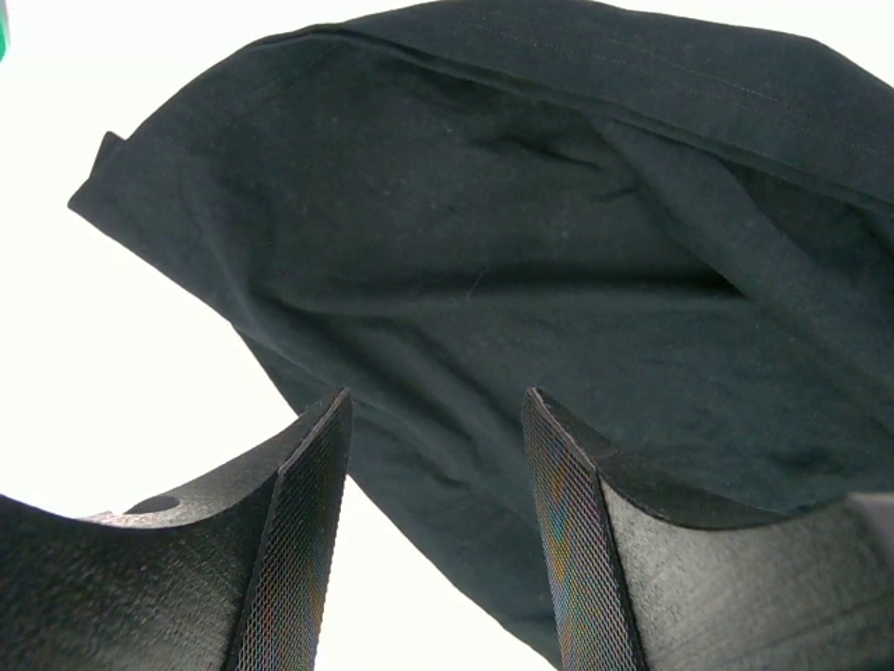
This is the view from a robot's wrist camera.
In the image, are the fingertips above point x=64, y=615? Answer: Yes.
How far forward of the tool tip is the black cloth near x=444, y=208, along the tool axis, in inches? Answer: Estimated 4.5 in.
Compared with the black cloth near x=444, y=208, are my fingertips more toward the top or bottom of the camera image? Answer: The fingertips are closer to the bottom edge than the black cloth near x=444, y=208.
